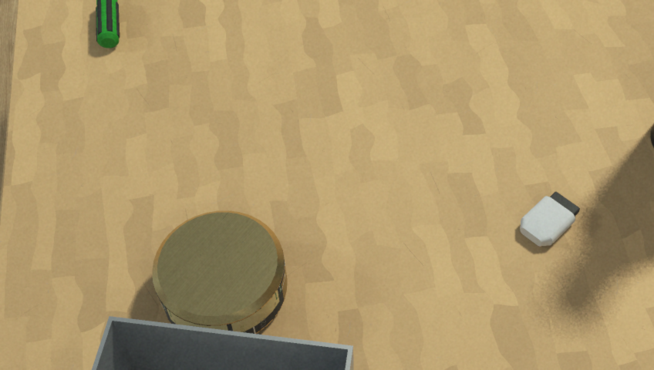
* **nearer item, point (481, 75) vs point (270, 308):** point (270, 308)
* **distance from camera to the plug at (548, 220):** 58.7 cm
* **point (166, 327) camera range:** 48.8 cm
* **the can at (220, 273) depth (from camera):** 54.4 cm
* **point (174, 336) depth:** 49.6 cm
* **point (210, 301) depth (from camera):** 53.2 cm
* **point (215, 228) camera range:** 56.4 cm
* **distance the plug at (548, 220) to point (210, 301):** 23.5 cm
